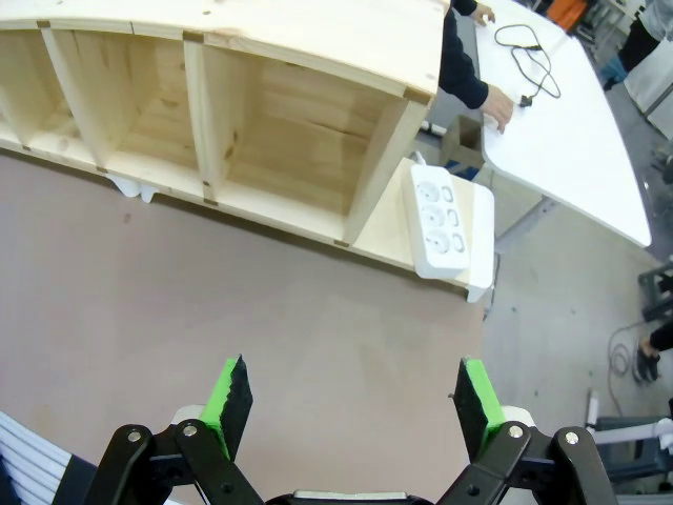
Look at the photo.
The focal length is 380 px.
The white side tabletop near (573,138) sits 910 millimeters from the camera.
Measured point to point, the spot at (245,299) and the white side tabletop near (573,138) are 984 millimeters apart.
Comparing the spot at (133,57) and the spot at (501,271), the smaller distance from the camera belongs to the spot at (133,57).
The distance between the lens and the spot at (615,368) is 1705 millimeters.
